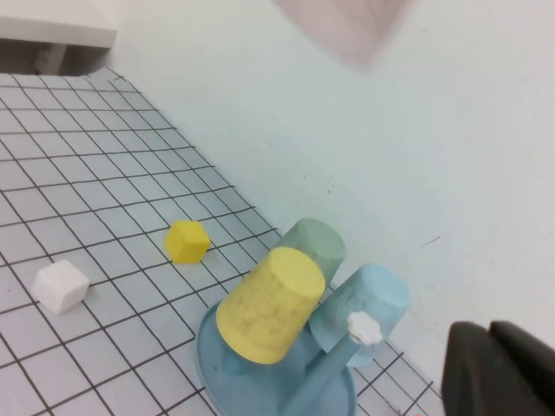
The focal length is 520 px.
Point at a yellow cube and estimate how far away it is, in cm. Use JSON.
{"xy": [187, 240], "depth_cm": 51.8}
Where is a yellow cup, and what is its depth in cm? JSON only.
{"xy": [261, 318], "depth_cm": 38.9}
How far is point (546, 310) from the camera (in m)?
0.49
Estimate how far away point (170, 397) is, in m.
0.41
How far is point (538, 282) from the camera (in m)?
0.49
